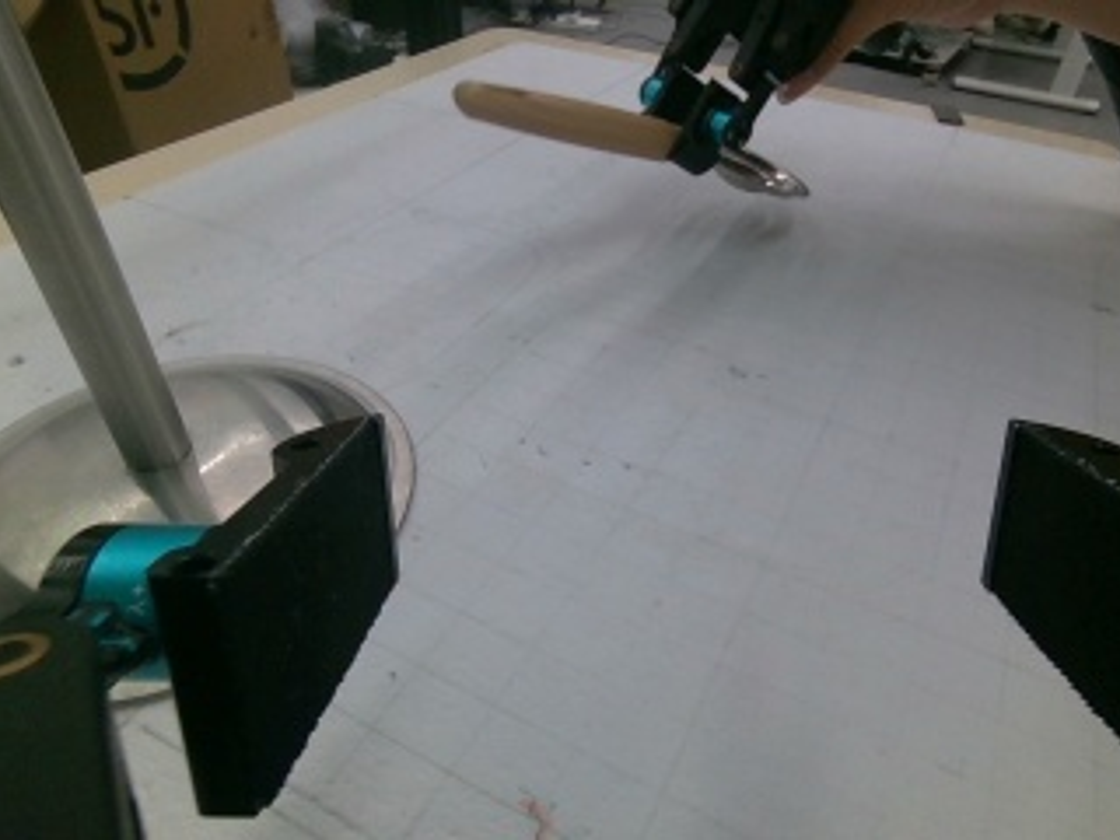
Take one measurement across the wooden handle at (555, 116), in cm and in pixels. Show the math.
Actual size ≈ 10.2 cm
Endpoints: (458, 94), (673, 144)
Size in pixels = √((673 − 458)² + (144 − 94)²) = 221 px
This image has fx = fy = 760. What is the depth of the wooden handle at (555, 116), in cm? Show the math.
Depth = focal length × actual size / size in pixels = 760 × 10.2 / 221 = 35.1 cm
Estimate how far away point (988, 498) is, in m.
0.27
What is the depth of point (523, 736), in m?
0.19
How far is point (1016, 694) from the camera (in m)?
0.21
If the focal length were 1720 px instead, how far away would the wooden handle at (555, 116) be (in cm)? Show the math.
Depth = focal length × actual size / size in pixels = 1720 × 10.2 / 221 = 79.4 cm
